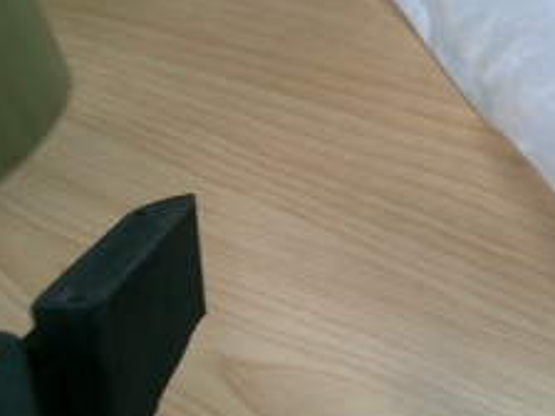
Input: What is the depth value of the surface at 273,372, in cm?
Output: 14.9 centimeters
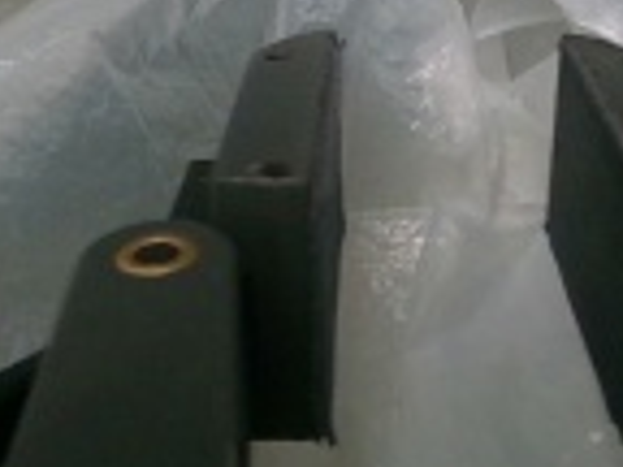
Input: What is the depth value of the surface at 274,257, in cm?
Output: 8.5 centimeters
